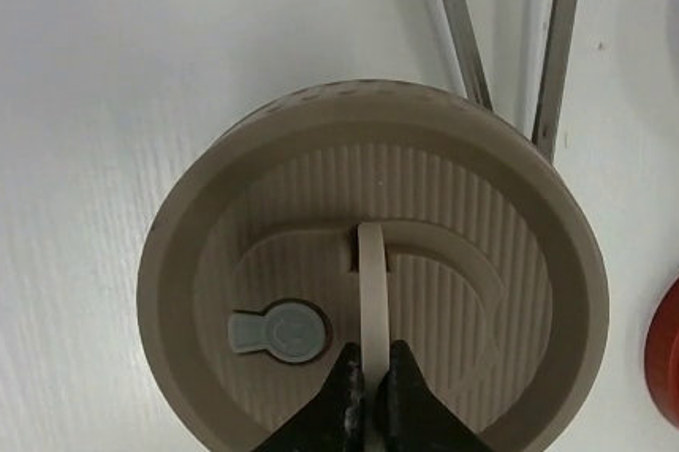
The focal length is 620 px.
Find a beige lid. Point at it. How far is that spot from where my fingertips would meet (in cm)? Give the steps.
Where the fingertips would meet: at (373, 354), depth ≈ 14.9 cm
Beige lid: at (493, 258), depth ≈ 15.2 cm
Ahead = object depth - fingertip depth = 15.2 - 14.9 = 0.3 cm
Right of the fingertips ≈ 2.9 cm
Down from the fingertips ≈ -2.3 cm
Distance = √(ahead² + right² + down²) = √(0.3² + 2.9² + (-2.3)²) = 3.7 cm
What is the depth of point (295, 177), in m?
0.146
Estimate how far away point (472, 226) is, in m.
0.149
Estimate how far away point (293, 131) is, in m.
0.139
